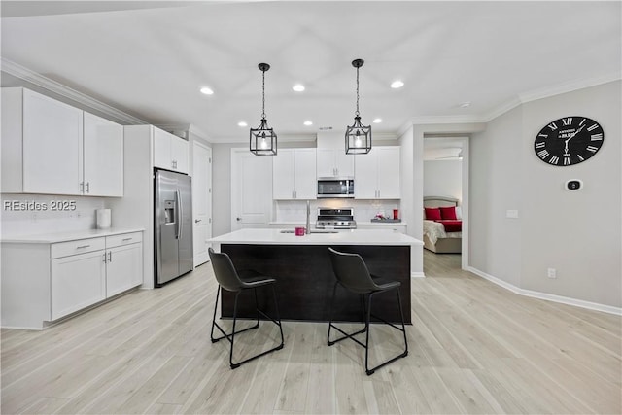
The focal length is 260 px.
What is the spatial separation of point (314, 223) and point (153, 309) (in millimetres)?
3132

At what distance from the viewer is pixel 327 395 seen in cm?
165

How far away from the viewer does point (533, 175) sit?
3.41 meters

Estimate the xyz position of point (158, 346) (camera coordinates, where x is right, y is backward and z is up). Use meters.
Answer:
(-1.30, -2.22, -1.19)

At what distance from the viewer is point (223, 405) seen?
1570 millimetres

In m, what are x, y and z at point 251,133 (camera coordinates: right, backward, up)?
(-0.64, -2.80, 0.79)

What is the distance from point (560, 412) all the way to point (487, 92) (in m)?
3.39

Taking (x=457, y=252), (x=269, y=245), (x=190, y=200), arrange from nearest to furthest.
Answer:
1. (x=269, y=245)
2. (x=190, y=200)
3. (x=457, y=252)

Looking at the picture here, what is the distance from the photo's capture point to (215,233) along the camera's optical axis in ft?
18.4

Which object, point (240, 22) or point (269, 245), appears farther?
point (269, 245)

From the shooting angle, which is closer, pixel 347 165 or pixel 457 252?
pixel 347 165

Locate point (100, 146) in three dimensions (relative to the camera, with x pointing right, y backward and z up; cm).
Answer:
(-273, -338, 80)

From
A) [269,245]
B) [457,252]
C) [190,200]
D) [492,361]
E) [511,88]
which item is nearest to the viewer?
[492,361]

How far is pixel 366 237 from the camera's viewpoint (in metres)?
2.64

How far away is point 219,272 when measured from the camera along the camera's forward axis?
2057 millimetres

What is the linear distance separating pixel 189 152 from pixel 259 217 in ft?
5.97

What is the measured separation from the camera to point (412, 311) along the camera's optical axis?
9.69ft

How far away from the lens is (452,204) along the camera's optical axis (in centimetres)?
780

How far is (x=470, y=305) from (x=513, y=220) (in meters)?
1.48

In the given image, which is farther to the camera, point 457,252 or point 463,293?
point 457,252

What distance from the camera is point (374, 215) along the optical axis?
5344 mm

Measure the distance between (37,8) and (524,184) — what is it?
4.97m

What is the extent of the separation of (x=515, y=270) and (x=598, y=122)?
200cm
